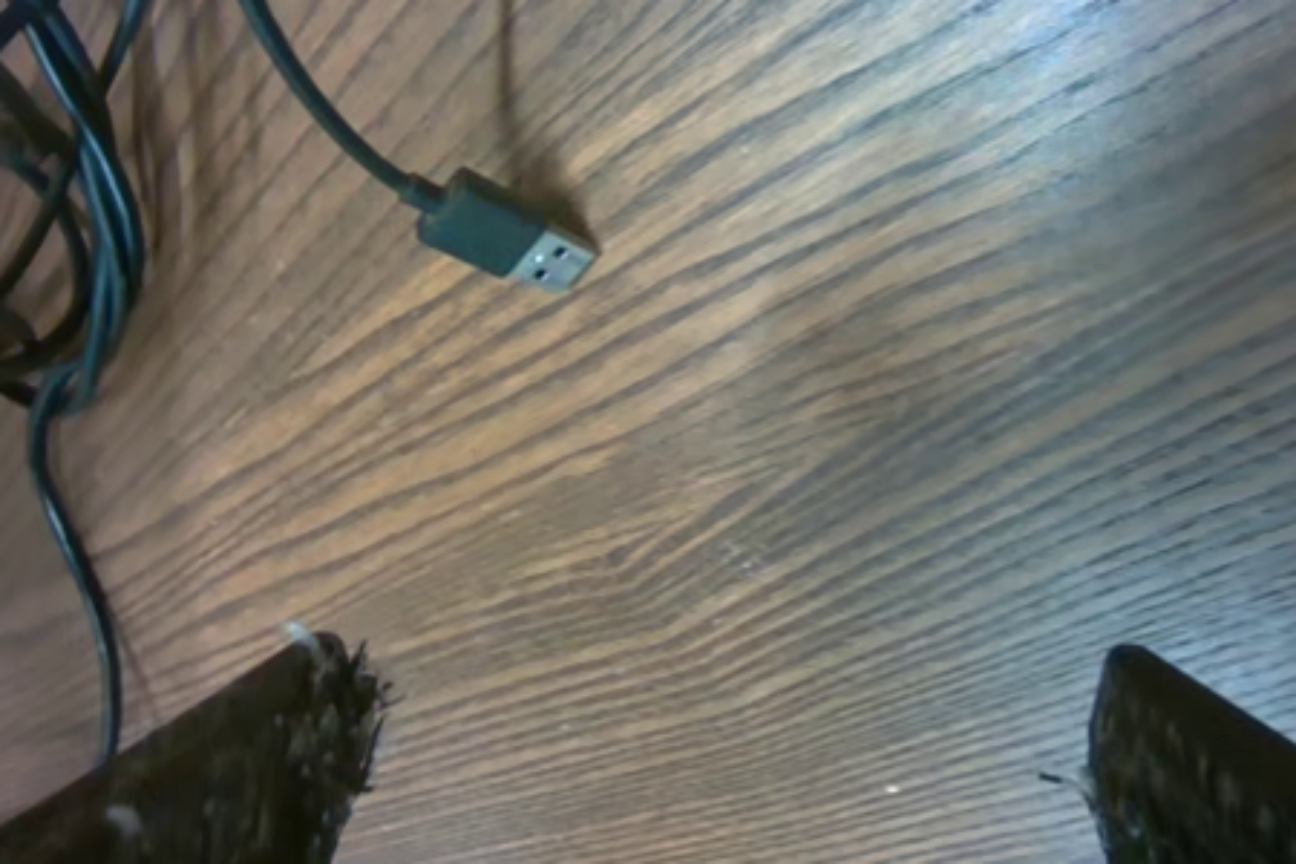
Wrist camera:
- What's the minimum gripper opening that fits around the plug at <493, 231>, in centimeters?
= 1.5
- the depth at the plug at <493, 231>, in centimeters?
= 16.8
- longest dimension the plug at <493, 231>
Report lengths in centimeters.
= 3.2
